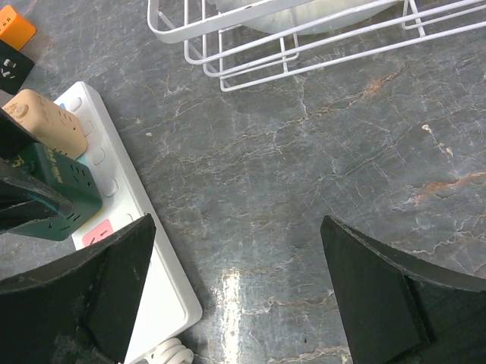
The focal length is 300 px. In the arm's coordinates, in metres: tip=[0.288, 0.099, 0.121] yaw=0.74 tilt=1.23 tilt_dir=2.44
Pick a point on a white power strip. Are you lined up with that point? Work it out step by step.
White power strip: at (169, 309)
Going straight down, the gripper lands at: (283, 248)
Error right in the image ≈ -0.086 m
Error up in the image ≈ -0.046 m
Image right, in the arm's axes = (cos(yaw), sin(yaw)) = (cos(0.74), sin(0.74)) = (0.738, 0.674)
Image up, in the arm's axes = (-sin(yaw), cos(yaw)) = (-0.674, 0.738)
Move = error right × image right + error up × image up = -0.086 × (0.738, 0.674) + (-0.046) × (-0.674, 0.738) = (-0.032, -0.092) m
Goal = tip + move = (0.288, 0.099) + (-0.032, -0.092) = (0.256, 0.007) m
Length of the move = √((-0.032)² + (-0.092)²) = 0.097 m
Lined up (within 0.02 m)? 0.097 ≥ 0.02, so no
